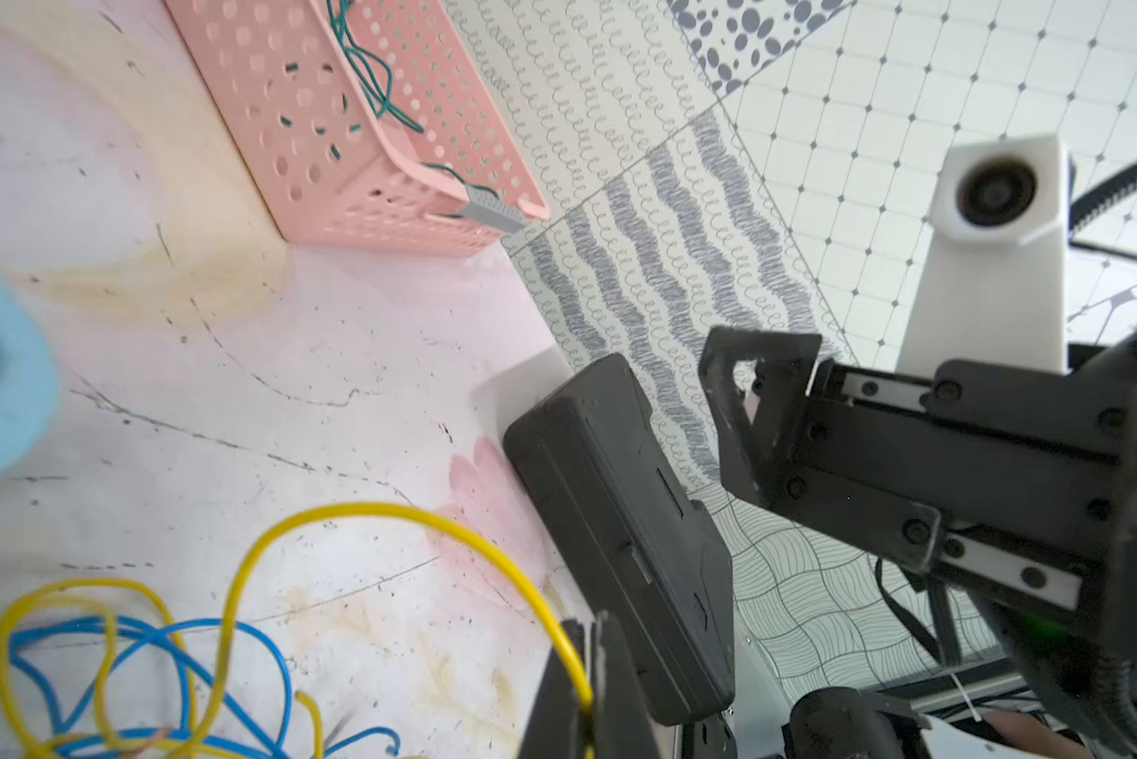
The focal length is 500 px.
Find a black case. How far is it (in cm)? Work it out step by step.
Location: (638, 541)
Endpoints: (557, 390), (728, 705)
Apparent size = √((728 - 557)² + (705 - 390)²) = 358 px
True size ≈ 23.0 cm
Depth = focal length · true size / apparent size = 500 · 23.0 / 358 = 32.1 cm
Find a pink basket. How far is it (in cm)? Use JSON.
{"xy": [344, 180], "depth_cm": 24.4}
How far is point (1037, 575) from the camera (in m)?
0.152
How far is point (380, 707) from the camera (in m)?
0.197
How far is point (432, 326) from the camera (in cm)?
35.0
